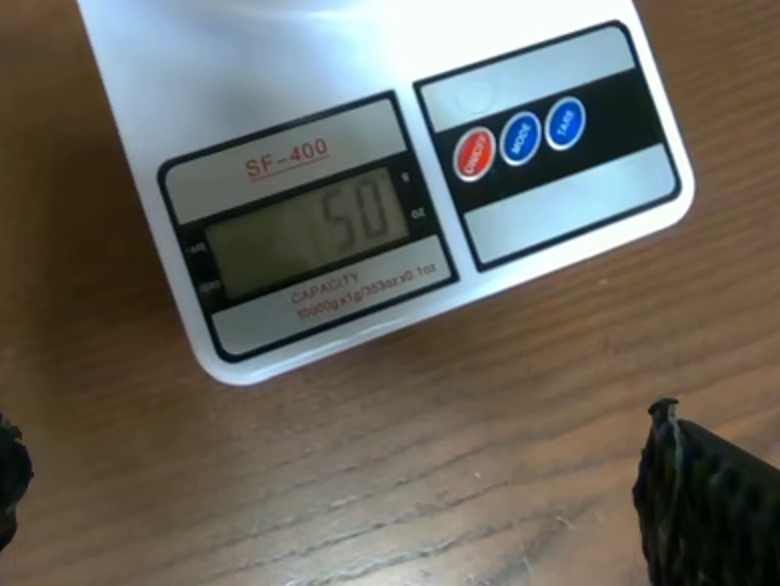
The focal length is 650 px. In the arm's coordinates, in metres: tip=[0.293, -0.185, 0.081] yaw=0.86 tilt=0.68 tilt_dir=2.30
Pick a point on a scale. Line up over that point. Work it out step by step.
Scale: at (401, 133)
Spot straight below the gripper: (299, 414)
Error right in the picture ≈ 0.024 m
Error up in the picture ≈ 0.075 m
Picture right, in the arm's axes = (cos(yaw), sin(yaw)) = (cos(0.86), sin(0.86)) = (0.652, 0.758)
Picture up, in the arm's axes = (-sin(yaw), cos(yaw)) = (-0.758, 0.652)
Move = error right · picture right + error up · picture up = 0.024 · (0.652, 0.758) + 0.075 · (-0.758, 0.652) = (-0.041, 0.067) m
Target = tip + move = (0.293, -0.185) + (-0.041, 0.067) = (0.252, -0.118) m
Length of the move = √((-0.041)² + 0.067²) = 0.079 m
Lined up already (within 0.02 m)? 0.079 ≥ 0.02, so no
